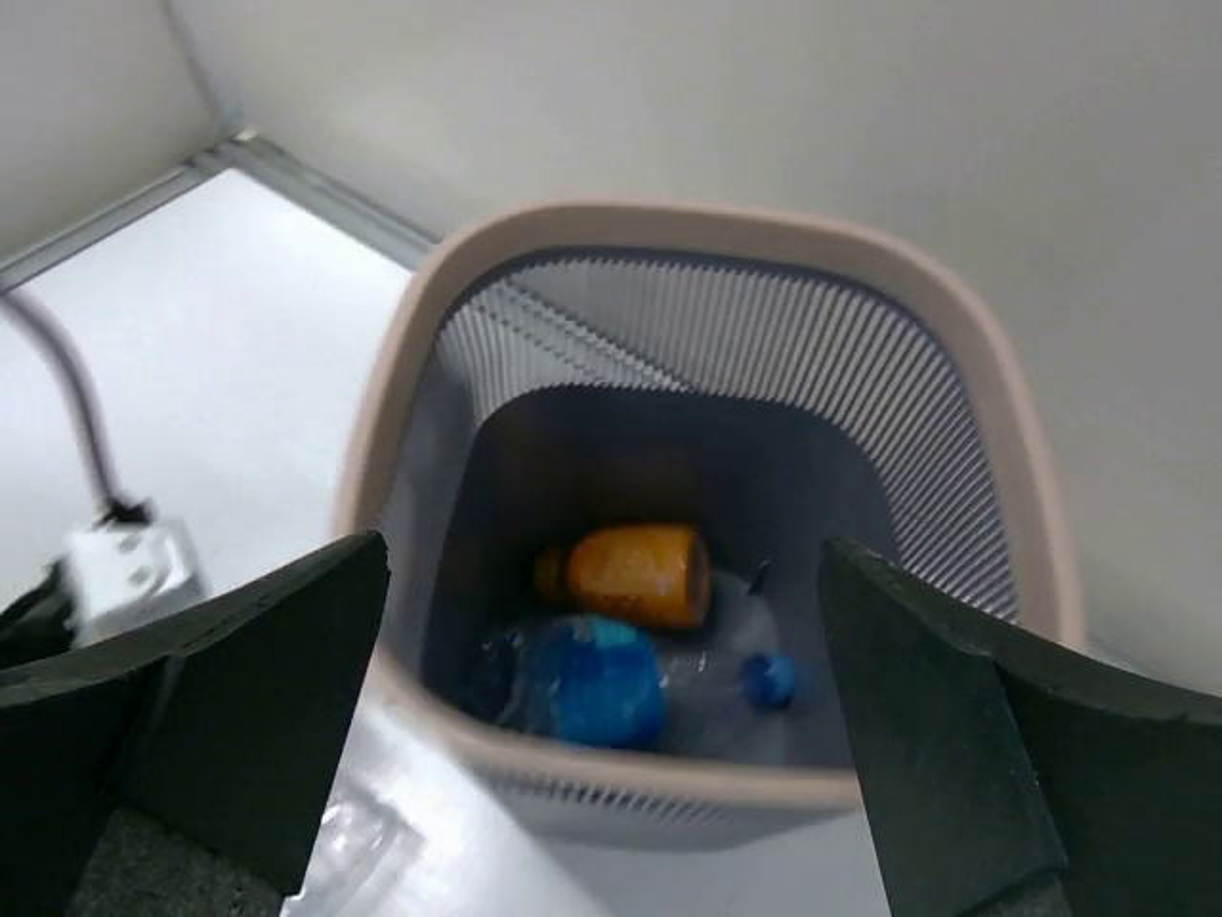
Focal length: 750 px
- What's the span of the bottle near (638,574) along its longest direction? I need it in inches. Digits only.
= 4.9
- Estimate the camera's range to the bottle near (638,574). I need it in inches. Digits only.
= 19.8
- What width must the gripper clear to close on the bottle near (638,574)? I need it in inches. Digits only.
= 2.5
